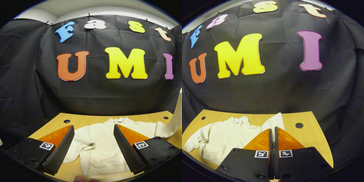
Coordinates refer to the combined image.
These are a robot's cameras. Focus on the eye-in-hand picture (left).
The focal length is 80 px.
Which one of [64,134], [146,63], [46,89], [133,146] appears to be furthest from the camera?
[46,89]

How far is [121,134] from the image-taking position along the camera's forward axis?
0.100 meters

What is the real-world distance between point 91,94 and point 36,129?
0.730 meters

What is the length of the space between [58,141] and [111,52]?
650 mm

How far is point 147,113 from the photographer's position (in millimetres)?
553

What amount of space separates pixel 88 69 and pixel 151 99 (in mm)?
591

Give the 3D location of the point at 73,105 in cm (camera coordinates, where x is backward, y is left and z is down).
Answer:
(-69.1, 15.4, 14.5)

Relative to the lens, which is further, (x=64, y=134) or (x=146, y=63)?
(x=146, y=63)

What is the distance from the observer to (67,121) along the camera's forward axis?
0.551m

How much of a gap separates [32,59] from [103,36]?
27.57 inches

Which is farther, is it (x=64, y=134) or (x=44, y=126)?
(x=44, y=126)

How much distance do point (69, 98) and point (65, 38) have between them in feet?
2.178

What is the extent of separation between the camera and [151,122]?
42.0cm

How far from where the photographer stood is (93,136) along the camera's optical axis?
36.5 cm

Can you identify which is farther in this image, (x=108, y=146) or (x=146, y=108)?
(x=146, y=108)

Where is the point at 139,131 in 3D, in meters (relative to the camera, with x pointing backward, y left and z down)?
(-0.339, -0.271, 0.261)

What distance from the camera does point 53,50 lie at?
634mm

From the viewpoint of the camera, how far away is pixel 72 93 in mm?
670

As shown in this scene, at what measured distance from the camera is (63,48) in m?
0.627

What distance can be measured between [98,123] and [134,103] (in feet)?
1.126

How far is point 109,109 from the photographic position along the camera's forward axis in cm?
63.1

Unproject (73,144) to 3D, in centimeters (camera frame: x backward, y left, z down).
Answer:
(-29.1, 8.6, 28.3)

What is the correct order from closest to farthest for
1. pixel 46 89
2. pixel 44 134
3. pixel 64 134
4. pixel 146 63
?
pixel 64 134 → pixel 44 134 → pixel 146 63 → pixel 46 89
